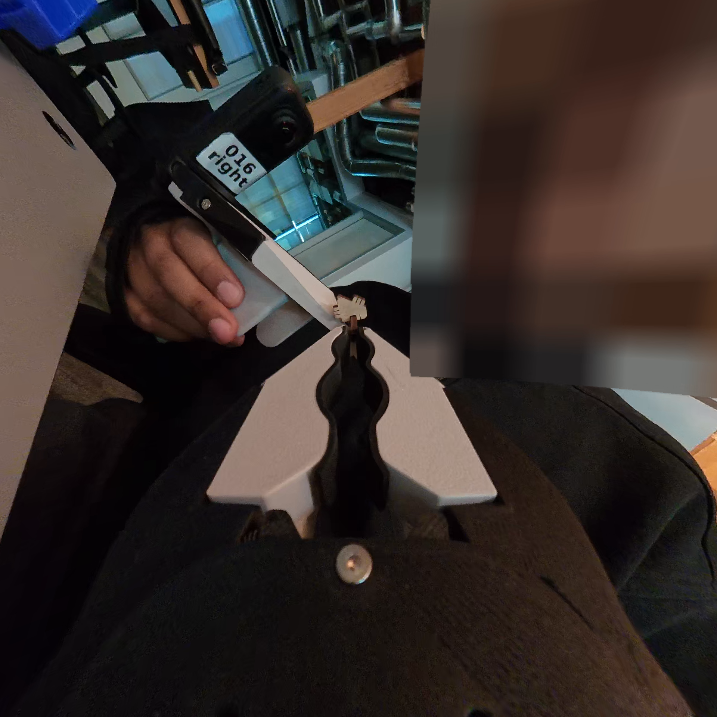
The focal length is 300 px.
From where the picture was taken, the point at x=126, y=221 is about 197 millimeters away.
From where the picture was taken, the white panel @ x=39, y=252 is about 164 millimeters away.
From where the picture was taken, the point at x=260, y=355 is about 291 millimeters away.
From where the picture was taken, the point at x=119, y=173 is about 1403 millimeters away.
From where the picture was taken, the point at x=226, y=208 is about 162 millimeters away.
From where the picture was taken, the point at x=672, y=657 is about 185 millimeters away.
